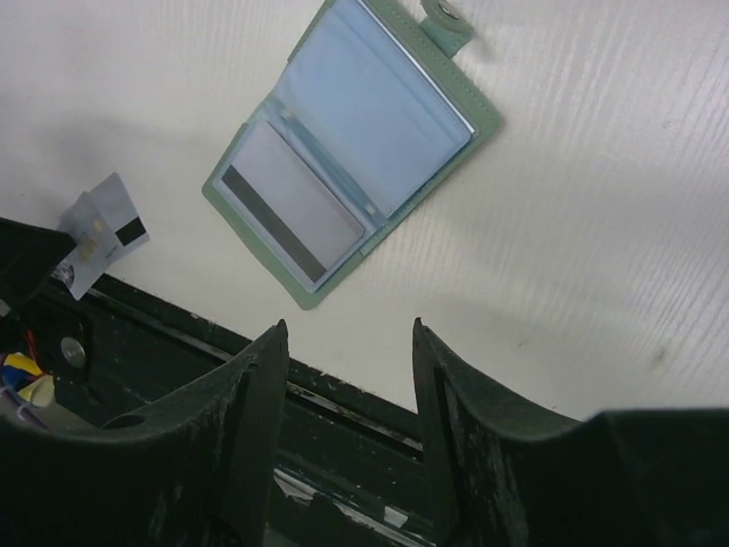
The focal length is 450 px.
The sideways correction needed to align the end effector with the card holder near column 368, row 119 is 0.8 centimeters right.
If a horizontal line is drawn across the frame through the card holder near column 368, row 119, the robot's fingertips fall below it.
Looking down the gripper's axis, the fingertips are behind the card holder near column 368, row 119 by 12.4 centimeters.
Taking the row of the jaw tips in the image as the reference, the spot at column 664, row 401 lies below it.
